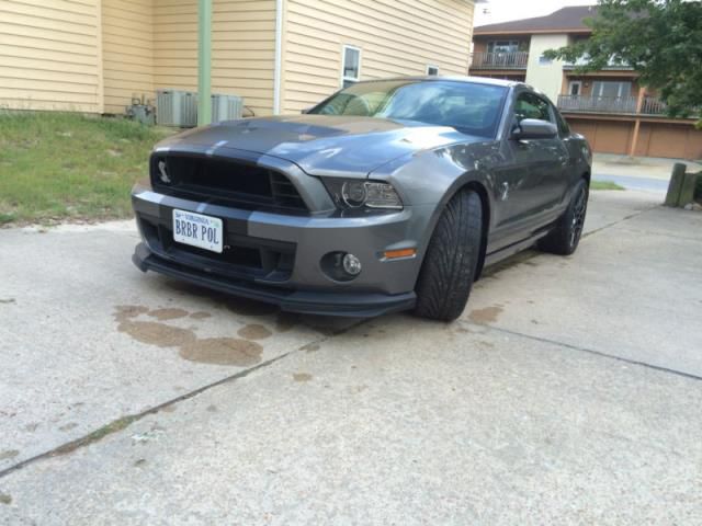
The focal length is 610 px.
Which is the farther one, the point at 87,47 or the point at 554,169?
the point at 87,47

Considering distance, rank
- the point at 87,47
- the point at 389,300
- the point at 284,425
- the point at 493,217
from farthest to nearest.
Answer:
the point at 87,47
the point at 493,217
the point at 389,300
the point at 284,425

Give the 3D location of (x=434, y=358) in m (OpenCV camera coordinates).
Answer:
(0.41, 0.47, 2.97)

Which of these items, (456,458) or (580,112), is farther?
(580,112)

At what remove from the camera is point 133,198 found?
3.47m

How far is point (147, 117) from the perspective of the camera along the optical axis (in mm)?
10758

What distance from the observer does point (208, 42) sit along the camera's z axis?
264 inches

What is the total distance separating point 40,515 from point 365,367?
1471 mm

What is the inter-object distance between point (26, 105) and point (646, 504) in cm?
977

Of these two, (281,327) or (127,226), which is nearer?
(281,327)

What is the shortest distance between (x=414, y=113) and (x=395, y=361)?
1896mm

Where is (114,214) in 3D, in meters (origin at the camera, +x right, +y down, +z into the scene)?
(-2.18, -0.45, 5.65)

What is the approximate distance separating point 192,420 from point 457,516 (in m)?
1.00

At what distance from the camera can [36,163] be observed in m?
6.61

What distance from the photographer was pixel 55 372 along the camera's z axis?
8.20 feet

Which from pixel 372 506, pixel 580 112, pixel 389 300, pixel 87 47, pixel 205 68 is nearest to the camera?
pixel 372 506

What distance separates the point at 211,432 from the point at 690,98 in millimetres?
10926

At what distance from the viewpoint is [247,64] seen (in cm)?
1097

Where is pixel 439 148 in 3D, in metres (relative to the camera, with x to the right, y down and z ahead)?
(0.47, -0.61, 3.26)

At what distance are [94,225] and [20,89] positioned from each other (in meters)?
5.17

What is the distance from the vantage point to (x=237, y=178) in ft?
10.3

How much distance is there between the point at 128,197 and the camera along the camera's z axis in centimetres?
611

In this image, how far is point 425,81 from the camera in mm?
4441
